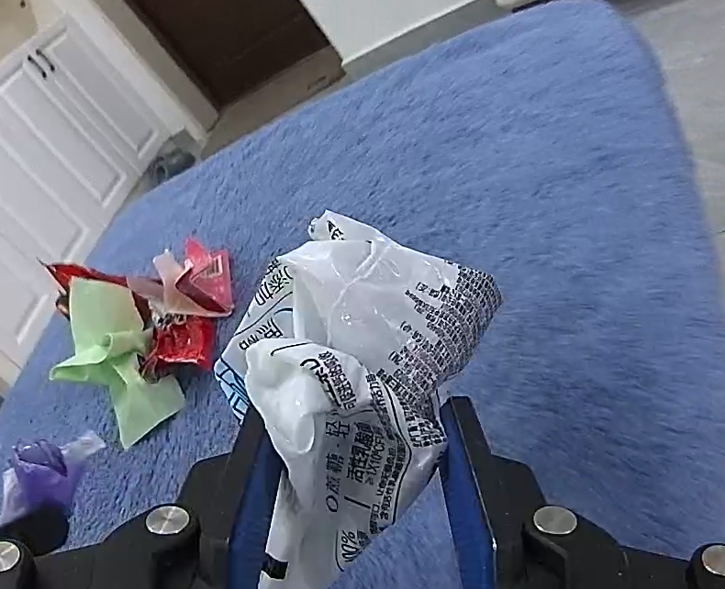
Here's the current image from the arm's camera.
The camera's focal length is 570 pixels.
The distance from the white printed plastic bag near column 358, row 368 to the point at column 88, row 161 is 245 cm.
Looking through the camera, the point at column 427, row 588 is about 16 cm away.
The depth of the point at column 467, row 249 is 25 cm.
The range from the camera to the white printed plastic bag near column 358, row 368 is 10 cm.
The distance between the lens and the point at column 6, row 108 is 183 cm.
The z-distance from the camera to the point at column 474, row 94 is 33 cm.
Between the point at column 591, row 66 and the point at column 148, row 64, the one that comes first in depth is the point at column 591, row 66.
The point at column 88, row 161 is at a depth of 217 cm.
